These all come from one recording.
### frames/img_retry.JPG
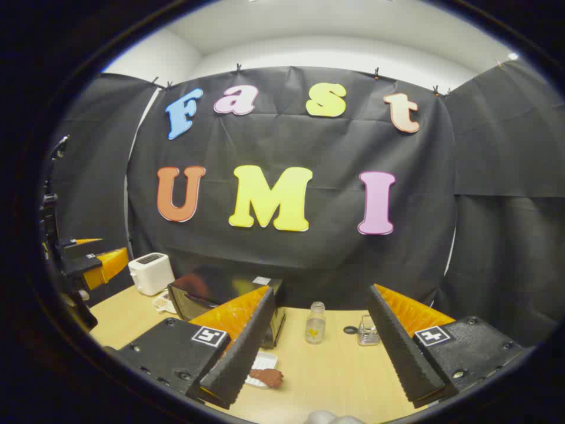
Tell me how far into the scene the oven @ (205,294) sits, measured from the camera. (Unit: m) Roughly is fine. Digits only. 0.46
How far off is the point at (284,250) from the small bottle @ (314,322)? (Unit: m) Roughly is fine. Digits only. 0.39
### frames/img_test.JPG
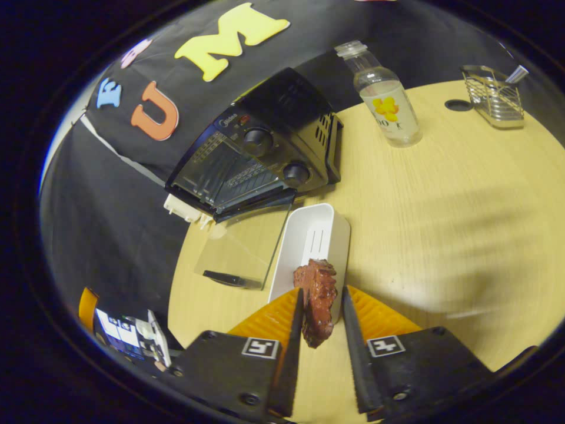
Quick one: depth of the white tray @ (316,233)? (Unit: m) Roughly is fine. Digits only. 0.24
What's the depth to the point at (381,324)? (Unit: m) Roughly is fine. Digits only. 0.08
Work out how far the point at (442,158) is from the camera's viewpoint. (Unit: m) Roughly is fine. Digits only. 0.17
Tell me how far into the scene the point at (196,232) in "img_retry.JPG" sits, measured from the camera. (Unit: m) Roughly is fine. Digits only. 0.78
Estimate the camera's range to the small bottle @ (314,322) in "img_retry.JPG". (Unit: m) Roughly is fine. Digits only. 0.45
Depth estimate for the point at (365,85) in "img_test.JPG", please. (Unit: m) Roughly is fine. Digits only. 0.16
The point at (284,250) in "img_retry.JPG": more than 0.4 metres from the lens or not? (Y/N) Y
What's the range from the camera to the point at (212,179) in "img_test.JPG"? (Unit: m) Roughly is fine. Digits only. 0.45
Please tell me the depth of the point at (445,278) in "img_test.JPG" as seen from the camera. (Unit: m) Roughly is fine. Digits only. 0.11
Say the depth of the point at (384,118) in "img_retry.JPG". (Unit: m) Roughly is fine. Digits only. 0.71
